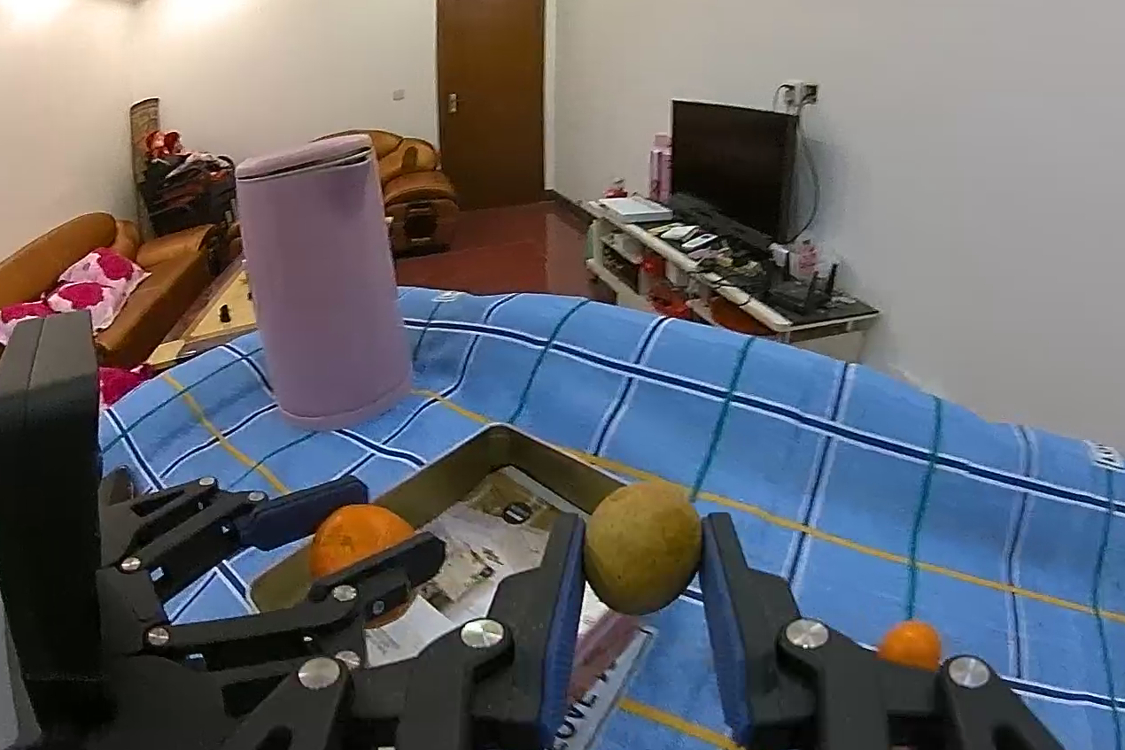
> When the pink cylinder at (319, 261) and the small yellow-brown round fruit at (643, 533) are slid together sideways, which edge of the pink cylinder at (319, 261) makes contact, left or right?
right
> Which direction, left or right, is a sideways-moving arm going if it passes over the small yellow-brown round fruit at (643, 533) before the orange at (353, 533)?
left
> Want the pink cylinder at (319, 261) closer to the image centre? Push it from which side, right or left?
left
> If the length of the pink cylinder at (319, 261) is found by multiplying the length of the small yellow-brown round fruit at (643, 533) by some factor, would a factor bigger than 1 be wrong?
no
